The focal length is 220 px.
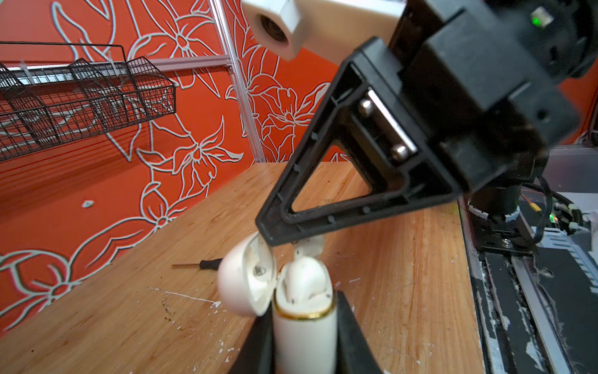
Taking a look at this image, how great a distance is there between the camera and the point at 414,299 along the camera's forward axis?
0.285 metres

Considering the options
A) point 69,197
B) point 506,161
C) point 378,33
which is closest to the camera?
point 506,161

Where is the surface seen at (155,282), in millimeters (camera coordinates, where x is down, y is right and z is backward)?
(175, -280, -432)

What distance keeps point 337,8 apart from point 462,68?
0.067 meters

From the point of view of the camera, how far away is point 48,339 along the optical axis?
1.234 ft

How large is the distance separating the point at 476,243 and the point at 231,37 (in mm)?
940

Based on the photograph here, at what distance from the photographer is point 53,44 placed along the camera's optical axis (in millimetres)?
435

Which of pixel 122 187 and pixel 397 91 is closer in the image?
pixel 397 91

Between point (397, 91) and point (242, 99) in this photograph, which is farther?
point (242, 99)

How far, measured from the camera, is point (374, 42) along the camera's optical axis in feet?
0.269

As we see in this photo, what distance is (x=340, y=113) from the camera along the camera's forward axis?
89 mm

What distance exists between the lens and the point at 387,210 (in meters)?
0.087

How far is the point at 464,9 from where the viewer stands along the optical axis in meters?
0.061

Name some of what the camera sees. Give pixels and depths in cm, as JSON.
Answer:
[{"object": "hinged lid", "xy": [247, 284], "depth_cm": 6.9}, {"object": "small cream-white oval charging case", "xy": [303, 347], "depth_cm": 6.5}]

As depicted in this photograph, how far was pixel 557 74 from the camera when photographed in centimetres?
8.6

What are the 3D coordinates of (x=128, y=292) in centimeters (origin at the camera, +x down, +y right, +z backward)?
(19.0, -32.9, -42.8)

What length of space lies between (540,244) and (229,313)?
0.472m

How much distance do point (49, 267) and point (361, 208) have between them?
0.691 metres
